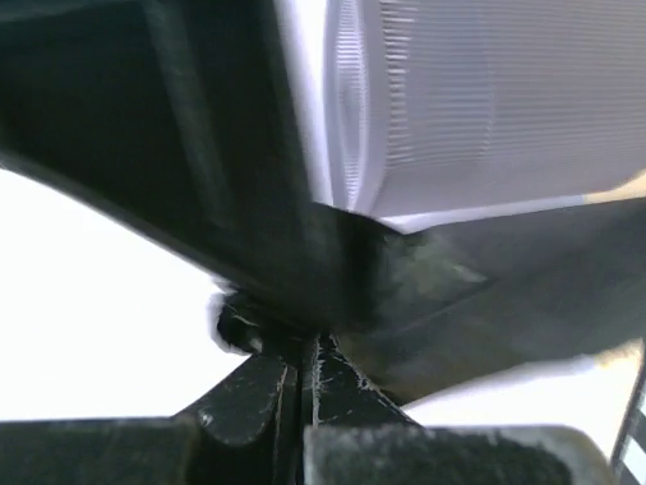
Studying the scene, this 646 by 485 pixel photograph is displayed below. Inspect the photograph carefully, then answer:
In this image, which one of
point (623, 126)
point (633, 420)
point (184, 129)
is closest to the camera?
point (184, 129)

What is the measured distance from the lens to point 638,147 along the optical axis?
16.98 inches

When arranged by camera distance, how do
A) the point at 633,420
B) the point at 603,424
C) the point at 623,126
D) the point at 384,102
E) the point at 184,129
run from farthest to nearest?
the point at 603,424
the point at 633,420
the point at 623,126
the point at 384,102
the point at 184,129

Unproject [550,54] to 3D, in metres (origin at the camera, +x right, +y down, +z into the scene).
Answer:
(0.185, -0.153, 0.393)

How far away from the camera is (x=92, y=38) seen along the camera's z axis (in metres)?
0.094

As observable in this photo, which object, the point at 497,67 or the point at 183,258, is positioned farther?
the point at 497,67

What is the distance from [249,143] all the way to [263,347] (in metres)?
0.044

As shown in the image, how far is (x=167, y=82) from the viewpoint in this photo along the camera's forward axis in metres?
0.099

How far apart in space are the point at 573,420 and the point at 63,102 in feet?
2.241

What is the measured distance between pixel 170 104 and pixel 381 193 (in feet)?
1.086

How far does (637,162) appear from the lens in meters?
0.457

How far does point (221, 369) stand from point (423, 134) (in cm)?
38.2

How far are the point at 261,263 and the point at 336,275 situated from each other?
1.9cm

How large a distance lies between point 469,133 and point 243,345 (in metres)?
0.322

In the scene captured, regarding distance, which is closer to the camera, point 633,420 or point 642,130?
point 642,130

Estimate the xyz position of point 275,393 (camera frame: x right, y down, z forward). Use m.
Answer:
(-0.008, 0.025, 0.084)

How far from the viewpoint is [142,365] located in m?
0.599

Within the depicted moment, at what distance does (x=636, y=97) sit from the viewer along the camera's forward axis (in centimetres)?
40.7

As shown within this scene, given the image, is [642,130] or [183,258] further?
[642,130]

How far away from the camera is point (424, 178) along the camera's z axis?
414mm

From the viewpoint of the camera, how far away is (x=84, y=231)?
60.7cm

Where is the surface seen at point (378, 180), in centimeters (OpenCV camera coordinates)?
(4.5, -5.0, 40.0)

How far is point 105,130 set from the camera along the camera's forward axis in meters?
0.100
